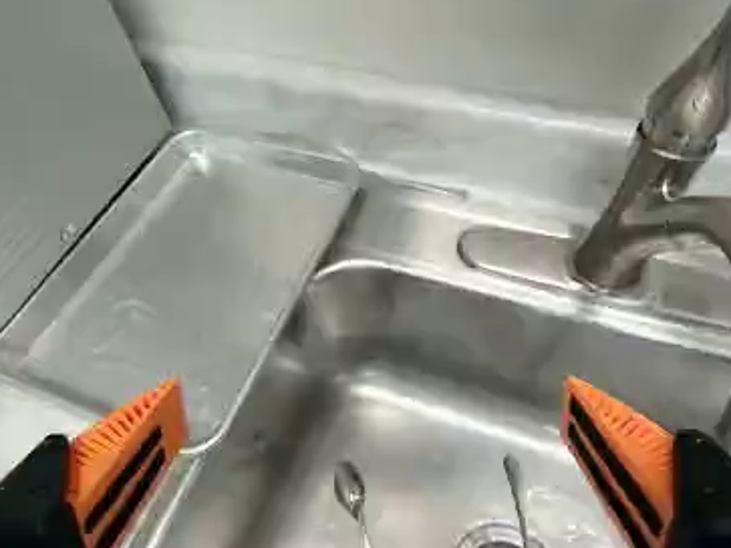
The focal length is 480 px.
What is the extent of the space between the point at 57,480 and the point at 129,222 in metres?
0.438

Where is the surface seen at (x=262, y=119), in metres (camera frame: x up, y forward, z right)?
(0.173, 0.539, -0.115)

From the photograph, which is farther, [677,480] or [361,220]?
[361,220]

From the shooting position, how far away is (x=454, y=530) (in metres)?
0.518

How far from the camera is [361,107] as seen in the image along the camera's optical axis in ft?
1.587

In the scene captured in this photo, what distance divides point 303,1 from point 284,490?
49.3cm

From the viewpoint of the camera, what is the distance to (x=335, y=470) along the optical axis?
21.68 inches

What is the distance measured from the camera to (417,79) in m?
0.464

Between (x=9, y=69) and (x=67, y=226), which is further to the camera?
(x=67, y=226)

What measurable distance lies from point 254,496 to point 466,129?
418mm

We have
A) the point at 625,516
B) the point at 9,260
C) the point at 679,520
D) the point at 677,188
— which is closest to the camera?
the point at 679,520

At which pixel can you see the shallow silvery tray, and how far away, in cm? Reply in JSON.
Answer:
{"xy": [180, 258], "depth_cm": 48.3}

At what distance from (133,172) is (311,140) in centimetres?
19.5

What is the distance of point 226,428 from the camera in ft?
1.163

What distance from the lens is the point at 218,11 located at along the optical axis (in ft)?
1.576

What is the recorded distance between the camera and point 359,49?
461mm

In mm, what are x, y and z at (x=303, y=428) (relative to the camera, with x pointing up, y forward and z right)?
(-173, 538, -70)

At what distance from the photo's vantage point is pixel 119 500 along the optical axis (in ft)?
0.449
